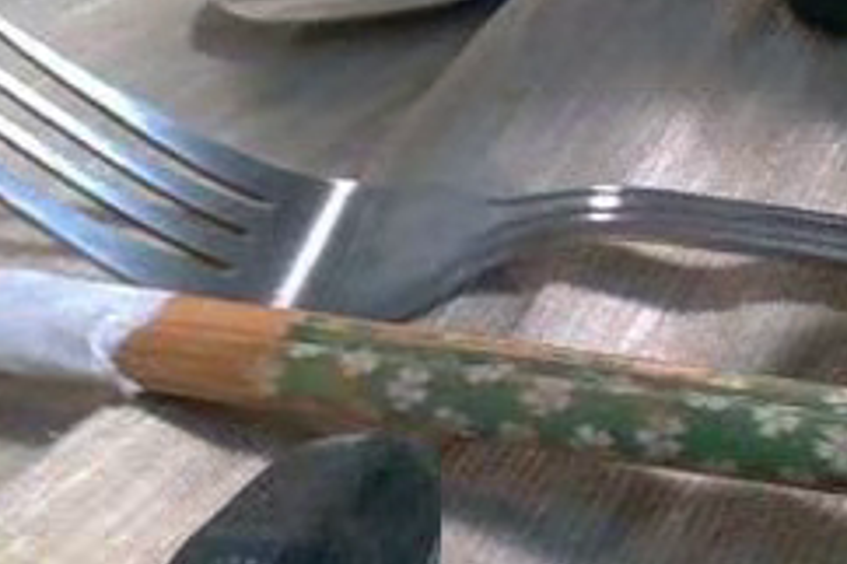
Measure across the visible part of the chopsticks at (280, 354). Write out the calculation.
Physical span ≈ 1.1 cm
Endpoints: (271, 423), (286, 312)
Span in pixels = sqrt((286 - 271)^2 + (423 - 312)^2) = 112 px
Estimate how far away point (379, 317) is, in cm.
15.6
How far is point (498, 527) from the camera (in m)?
0.135
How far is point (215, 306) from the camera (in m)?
0.139
